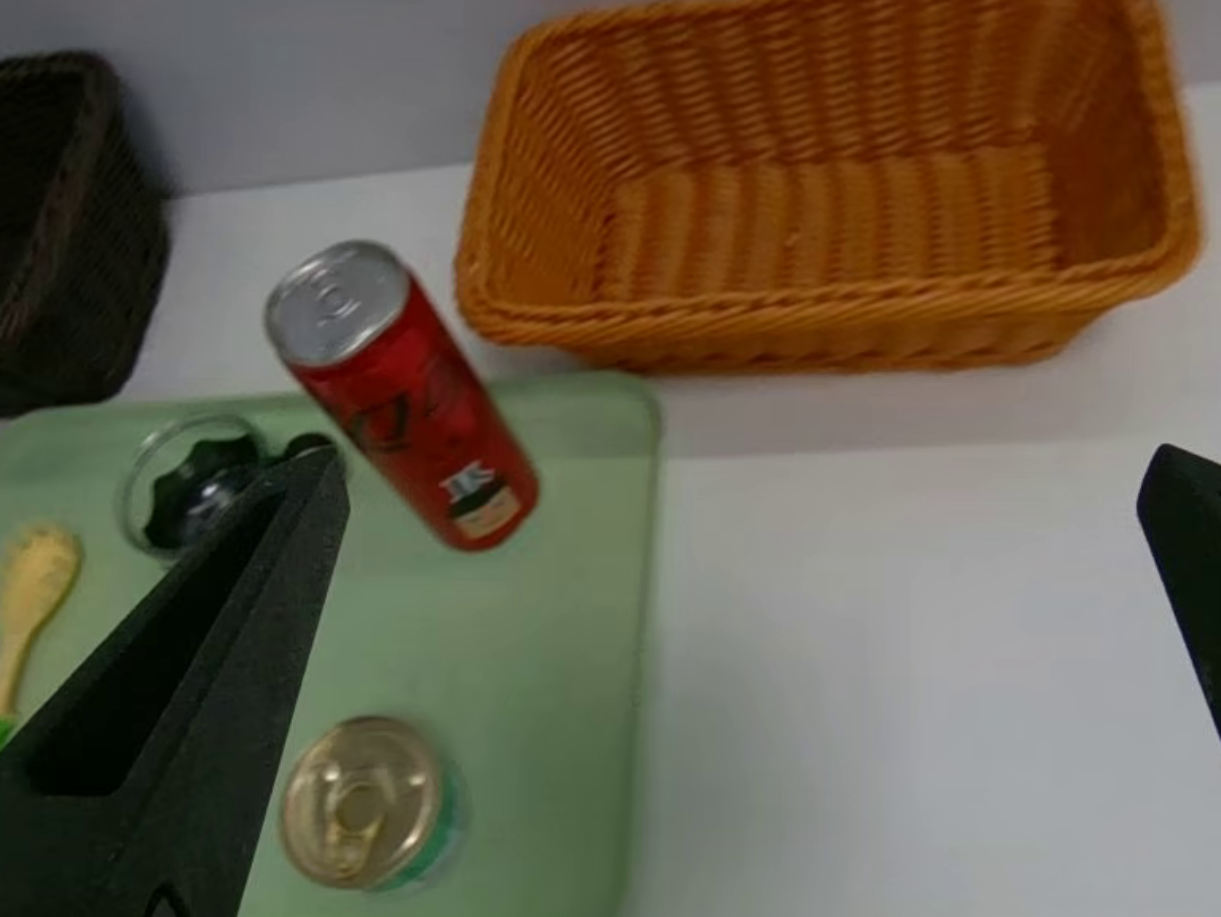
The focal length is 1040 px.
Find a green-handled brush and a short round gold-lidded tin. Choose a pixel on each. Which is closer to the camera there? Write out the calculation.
Green-handled brush: pixel (43, 560), depth: about 50.5 cm
Short round gold-lidded tin: pixel (369, 802), depth: about 38.7 cm
Depths: 38.7 < 50.5
Closer to the camera: short round gold-lidded tin
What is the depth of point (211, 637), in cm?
8.7
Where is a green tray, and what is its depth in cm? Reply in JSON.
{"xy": [483, 643], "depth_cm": 44.7}
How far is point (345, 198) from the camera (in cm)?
59.9
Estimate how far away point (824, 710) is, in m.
0.404
